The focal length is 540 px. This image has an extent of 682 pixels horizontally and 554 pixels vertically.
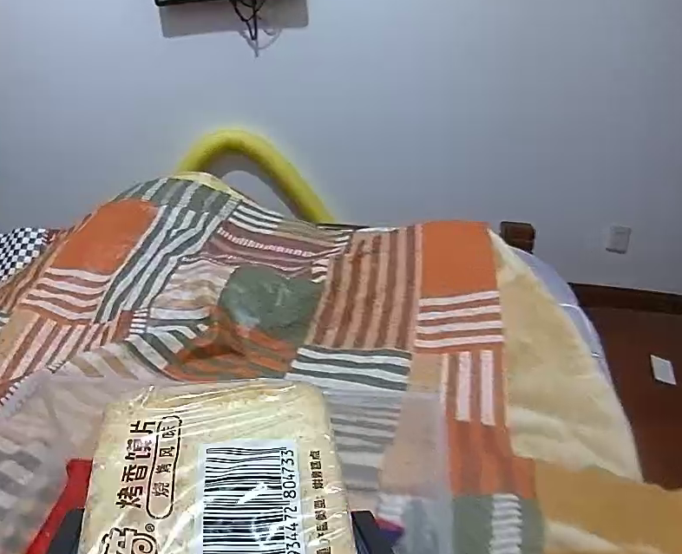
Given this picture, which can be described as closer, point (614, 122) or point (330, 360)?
point (330, 360)

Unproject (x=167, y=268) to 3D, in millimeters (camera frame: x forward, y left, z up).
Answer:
(672, 223, 15)

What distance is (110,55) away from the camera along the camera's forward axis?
4.666ft

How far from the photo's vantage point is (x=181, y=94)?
4.894ft

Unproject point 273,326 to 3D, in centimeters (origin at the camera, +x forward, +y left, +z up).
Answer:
(60.2, 7.6, -5.6)

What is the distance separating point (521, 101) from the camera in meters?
1.504

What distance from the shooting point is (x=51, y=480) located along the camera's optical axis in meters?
0.313

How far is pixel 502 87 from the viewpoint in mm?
1485

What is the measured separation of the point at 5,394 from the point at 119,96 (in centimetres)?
132.1

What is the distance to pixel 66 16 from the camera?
4.433ft

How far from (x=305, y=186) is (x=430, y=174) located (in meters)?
0.382

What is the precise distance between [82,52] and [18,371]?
1.238 metres

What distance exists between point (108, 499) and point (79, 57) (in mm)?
1673

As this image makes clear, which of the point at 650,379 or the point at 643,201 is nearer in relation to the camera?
the point at 650,379

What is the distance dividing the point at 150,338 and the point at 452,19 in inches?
51.62

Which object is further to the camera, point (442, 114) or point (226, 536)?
point (442, 114)

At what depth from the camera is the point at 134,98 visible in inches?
58.49

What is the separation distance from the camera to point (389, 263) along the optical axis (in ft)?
2.350

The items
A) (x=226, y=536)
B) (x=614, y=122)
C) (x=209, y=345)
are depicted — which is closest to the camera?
(x=226, y=536)

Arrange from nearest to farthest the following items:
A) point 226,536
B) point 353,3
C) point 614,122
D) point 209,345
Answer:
point 226,536
point 209,345
point 353,3
point 614,122

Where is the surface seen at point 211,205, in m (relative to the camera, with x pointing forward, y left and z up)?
(0.858, 0.206, 0.121)

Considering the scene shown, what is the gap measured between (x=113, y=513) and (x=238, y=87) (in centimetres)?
154.5

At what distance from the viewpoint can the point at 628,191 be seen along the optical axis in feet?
5.286
